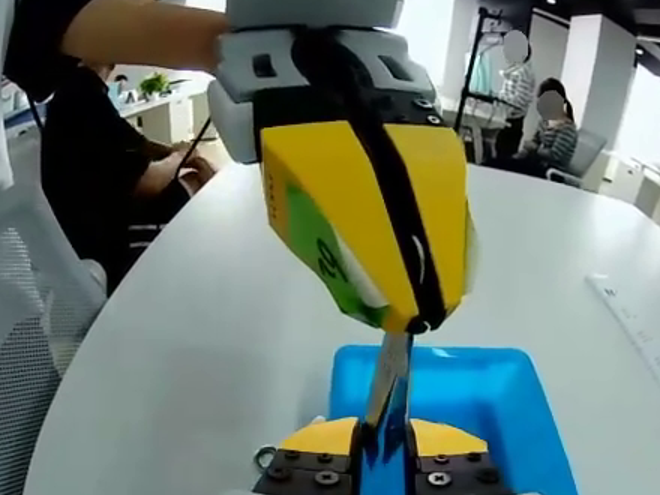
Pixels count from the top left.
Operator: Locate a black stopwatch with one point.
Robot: Not found
Operator: Depth of the surface at (506, 159) from the viewer?
Robot: 197.1 cm
